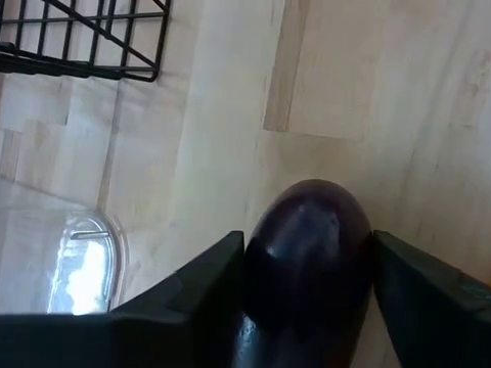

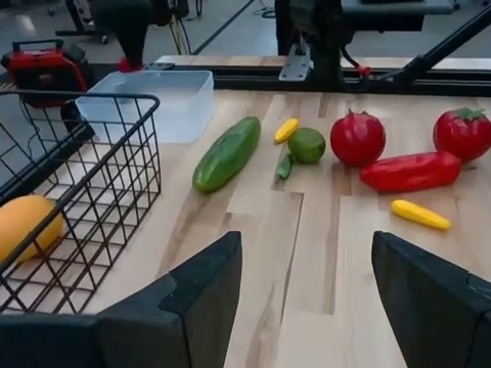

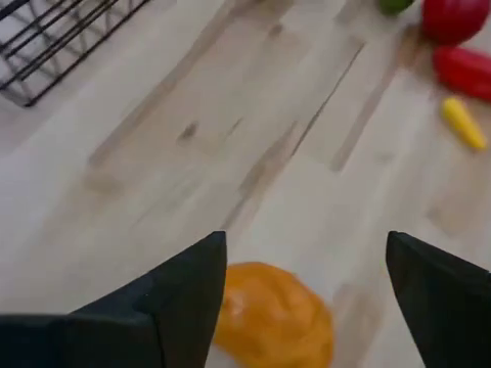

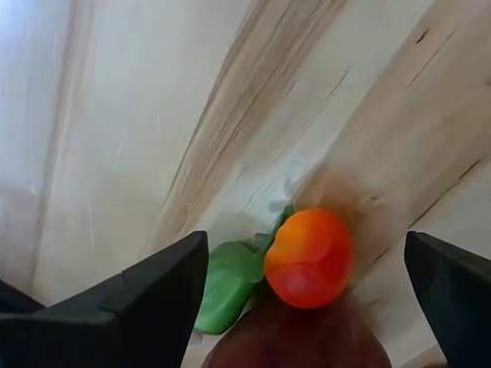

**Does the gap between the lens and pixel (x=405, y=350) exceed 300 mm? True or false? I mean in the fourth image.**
False

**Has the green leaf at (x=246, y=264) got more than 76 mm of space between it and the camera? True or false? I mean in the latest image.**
True

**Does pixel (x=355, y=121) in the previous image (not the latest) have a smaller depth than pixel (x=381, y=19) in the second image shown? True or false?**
True

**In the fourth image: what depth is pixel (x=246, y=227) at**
Approx. 138 mm

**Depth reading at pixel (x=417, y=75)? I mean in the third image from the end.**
Approx. 552 mm

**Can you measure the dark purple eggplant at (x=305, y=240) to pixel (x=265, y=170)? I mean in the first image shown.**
Approx. 54 mm

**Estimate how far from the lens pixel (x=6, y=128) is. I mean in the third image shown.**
Approx. 269 mm

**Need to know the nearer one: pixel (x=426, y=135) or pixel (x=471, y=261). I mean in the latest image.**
Pixel (x=471, y=261)

